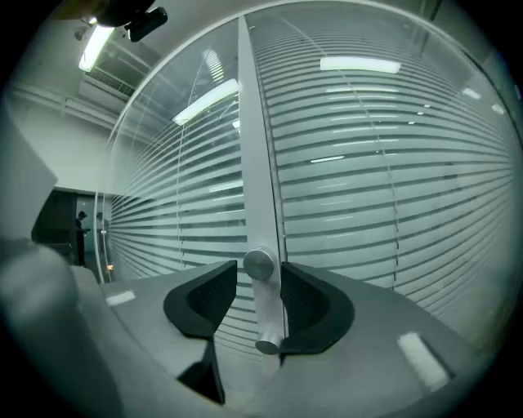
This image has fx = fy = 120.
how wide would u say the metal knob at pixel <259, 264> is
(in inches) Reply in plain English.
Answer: Measured across, the metal knob at pixel <259, 264> comes to 1.2in.
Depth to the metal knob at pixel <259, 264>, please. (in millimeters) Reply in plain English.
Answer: The metal knob at pixel <259, 264> lies at roughly 105mm from the camera.
